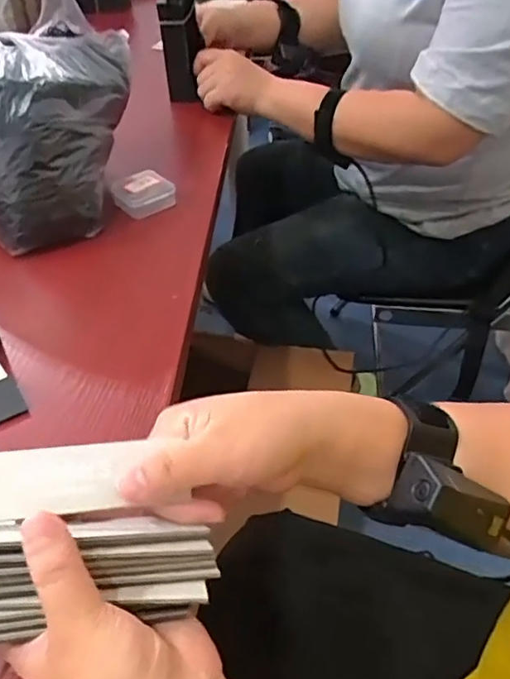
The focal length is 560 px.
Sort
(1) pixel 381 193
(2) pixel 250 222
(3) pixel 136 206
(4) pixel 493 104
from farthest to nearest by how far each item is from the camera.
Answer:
(2) pixel 250 222, (1) pixel 381 193, (4) pixel 493 104, (3) pixel 136 206

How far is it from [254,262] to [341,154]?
10.37 inches

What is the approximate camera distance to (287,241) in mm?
1003

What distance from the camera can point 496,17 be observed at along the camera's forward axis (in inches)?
25.27

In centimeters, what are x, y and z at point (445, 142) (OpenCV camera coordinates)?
(24.1, -25.0, 73.1)

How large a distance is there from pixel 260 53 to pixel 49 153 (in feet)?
2.340

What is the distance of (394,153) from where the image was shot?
76.2 cm

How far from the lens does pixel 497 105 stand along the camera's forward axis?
0.680 metres

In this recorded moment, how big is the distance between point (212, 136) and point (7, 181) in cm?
39.5

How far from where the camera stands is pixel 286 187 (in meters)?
1.558

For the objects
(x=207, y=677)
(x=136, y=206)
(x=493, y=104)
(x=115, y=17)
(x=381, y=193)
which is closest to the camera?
(x=207, y=677)

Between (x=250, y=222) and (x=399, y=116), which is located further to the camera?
(x=250, y=222)

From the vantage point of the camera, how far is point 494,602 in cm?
42.8

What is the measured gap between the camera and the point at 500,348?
1558 mm

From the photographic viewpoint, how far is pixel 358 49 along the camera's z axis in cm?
87.8

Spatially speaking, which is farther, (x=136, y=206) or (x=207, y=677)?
(x=136, y=206)

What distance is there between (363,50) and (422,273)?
1.218 feet

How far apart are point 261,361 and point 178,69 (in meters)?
0.564

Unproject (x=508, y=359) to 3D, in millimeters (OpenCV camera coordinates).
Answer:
(682, 55, 1535)

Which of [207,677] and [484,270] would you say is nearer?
[207,677]

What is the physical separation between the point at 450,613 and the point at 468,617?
0.013 metres

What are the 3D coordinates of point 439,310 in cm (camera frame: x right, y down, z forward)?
(33.8, -5.2, 104.8)

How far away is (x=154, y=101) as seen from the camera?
1.007m
